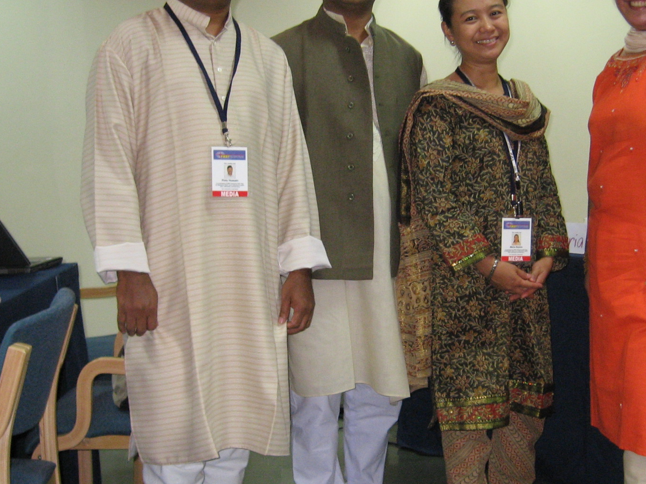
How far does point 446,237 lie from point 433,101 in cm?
37

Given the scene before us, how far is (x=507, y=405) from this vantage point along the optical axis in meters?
1.96

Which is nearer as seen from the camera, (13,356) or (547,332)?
(13,356)

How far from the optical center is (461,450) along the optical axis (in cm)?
199

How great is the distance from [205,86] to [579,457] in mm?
1687

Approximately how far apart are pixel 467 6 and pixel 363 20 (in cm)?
29

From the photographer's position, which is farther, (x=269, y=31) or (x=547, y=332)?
(x=269, y=31)

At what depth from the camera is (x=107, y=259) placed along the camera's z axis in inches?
63.9

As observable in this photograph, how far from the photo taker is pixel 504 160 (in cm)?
196

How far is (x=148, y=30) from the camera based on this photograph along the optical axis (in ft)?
5.77

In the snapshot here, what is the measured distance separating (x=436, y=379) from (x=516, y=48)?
318 centimetres

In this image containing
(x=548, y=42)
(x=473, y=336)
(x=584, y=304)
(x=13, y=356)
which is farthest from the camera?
(x=548, y=42)

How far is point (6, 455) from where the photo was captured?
1532mm

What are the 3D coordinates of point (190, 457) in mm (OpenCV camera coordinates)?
(-297, 486, 1693)

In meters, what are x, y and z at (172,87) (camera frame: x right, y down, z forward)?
(-0.33, -0.35, 1.71)

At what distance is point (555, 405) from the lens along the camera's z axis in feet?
8.09

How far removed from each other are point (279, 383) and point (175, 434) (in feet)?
0.84

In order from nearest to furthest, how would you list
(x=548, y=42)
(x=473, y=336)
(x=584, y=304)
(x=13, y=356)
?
(x=13, y=356), (x=473, y=336), (x=584, y=304), (x=548, y=42)

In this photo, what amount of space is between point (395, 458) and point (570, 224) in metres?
1.20

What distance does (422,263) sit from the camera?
2.00 metres

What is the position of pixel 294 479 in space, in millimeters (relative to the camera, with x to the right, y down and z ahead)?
(-81, 691, 2166)

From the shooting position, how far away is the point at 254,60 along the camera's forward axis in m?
1.83

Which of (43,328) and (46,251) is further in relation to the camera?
(46,251)
